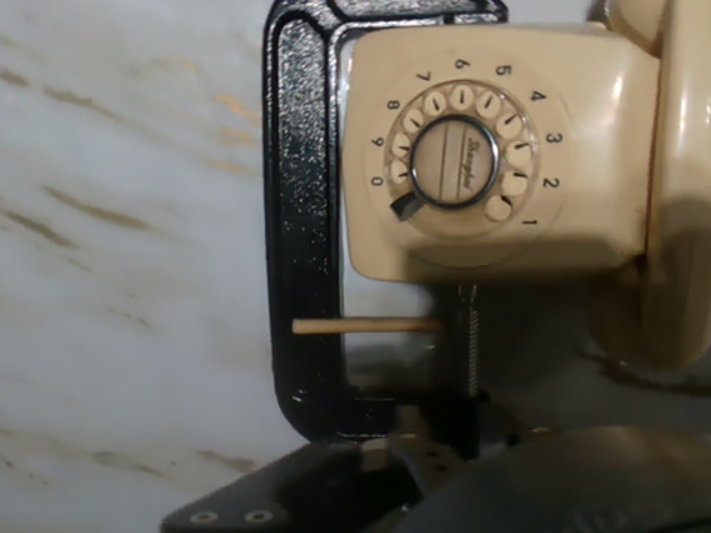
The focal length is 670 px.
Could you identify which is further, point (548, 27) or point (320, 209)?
point (320, 209)

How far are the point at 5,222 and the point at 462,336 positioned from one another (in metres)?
0.295

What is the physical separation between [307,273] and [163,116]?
5.12 inches

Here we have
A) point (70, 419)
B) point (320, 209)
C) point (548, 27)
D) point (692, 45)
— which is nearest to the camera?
point (692, 45)

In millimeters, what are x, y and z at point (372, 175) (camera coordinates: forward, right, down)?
(362, 9, -49)

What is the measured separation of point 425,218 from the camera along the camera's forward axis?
13.79 inches

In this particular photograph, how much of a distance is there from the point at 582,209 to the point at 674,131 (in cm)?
5.1

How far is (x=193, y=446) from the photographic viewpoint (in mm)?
443

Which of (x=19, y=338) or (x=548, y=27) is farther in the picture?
(x=19, y=338)

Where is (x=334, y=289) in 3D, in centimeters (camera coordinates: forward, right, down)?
(41.5, -1.3, 1.4)

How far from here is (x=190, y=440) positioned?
0.443m

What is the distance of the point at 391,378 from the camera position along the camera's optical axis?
43.6cm

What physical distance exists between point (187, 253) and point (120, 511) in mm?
184

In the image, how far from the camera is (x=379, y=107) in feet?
1.164

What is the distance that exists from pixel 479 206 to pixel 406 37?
9.5 cm

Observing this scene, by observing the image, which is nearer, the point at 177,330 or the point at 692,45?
the point at 692,45

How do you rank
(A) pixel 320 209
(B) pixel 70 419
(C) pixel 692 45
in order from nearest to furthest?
(C) pixel 692 45
(A) pixel 320 209
(B) pixel 70 419

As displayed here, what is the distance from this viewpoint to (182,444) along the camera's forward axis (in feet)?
1.454

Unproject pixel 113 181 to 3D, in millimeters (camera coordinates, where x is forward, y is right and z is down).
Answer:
(414, -151, -53)

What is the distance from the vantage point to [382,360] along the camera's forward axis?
434 millimetres

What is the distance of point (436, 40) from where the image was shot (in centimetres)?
33.8

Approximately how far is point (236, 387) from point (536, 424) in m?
0.198

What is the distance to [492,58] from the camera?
12.75 inches
